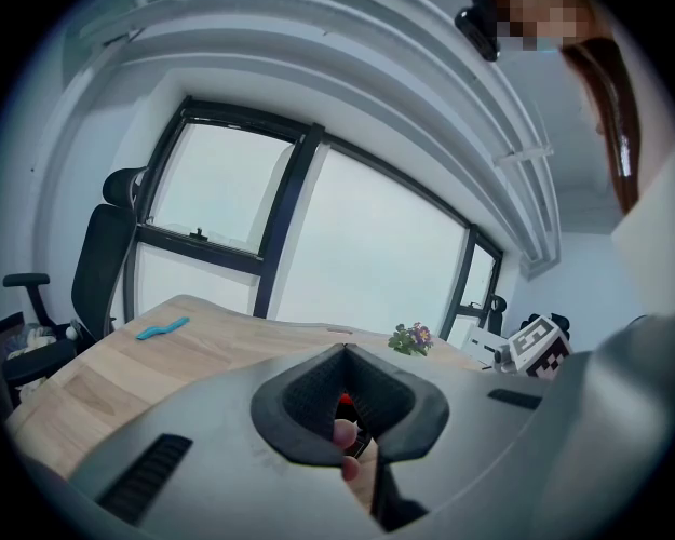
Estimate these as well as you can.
How far is the point at 440,296 from where the picture was taken, in inches? Round it.
55

What is the depth value of the point at 419,200, in inches? Round it.
45

Based on this photo, what's the distance between the point at 440,296 and the point at 389,322, in inches? Round it.
24

The point at 220,164 — depth, in inches? Round it.
28

